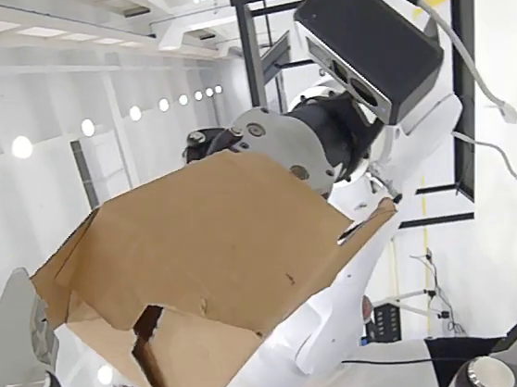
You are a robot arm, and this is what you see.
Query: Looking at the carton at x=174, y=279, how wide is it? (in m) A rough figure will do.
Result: Around 0.08m.
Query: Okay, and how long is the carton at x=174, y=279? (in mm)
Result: Around 123mm.
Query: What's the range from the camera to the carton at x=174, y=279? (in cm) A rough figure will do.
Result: Around 18cm.
